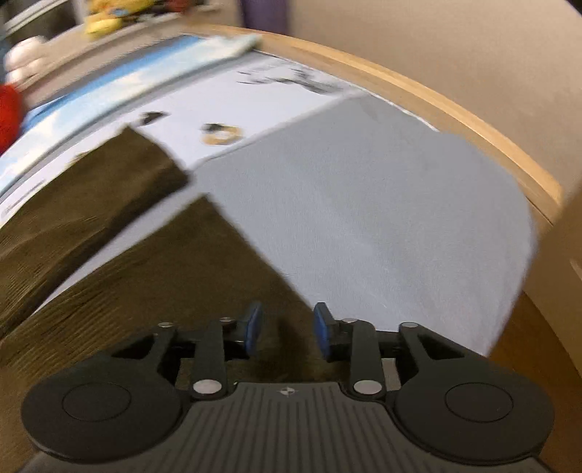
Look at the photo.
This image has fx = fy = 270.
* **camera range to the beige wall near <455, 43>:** 54.7 cm
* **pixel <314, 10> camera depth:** 85.4 cm
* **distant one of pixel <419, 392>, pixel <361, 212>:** pixel <361, 212>
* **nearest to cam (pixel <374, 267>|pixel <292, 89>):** pixel <374, 267>
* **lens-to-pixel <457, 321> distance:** 22.3 cm
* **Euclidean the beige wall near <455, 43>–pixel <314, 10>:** 63.8 cm
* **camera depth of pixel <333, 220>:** 29.5 cm
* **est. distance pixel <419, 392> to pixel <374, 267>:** 21.5 cm
